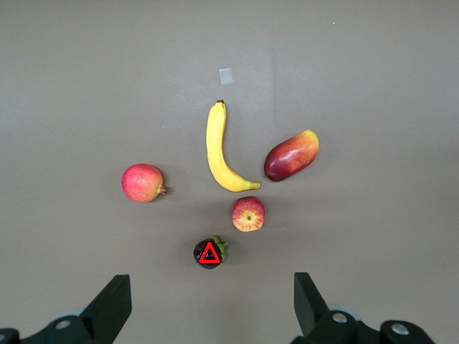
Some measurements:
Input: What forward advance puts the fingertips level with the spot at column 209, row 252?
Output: About 37.3 centimetres.
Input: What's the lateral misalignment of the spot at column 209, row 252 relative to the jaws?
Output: Left 3.4 centimetres.
